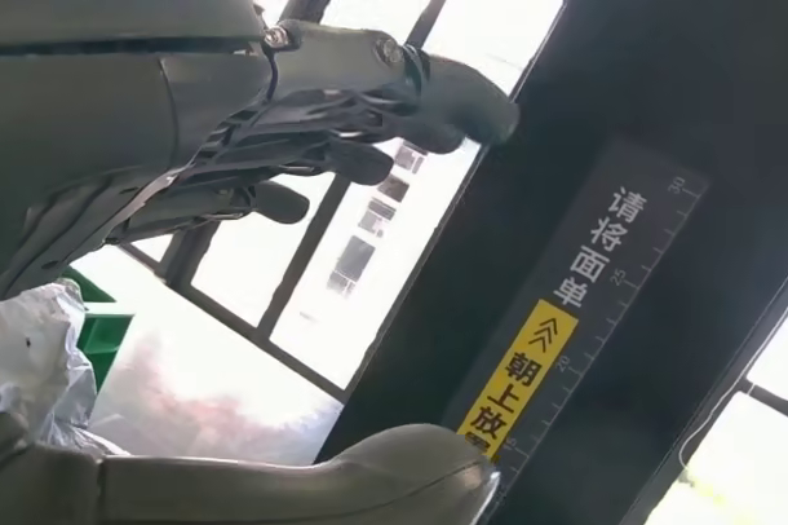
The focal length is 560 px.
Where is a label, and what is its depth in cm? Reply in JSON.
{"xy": [563, 331], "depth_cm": 18.2}
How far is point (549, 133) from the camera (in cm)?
18.4
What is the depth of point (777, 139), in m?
0.157
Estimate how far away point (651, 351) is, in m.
0.170
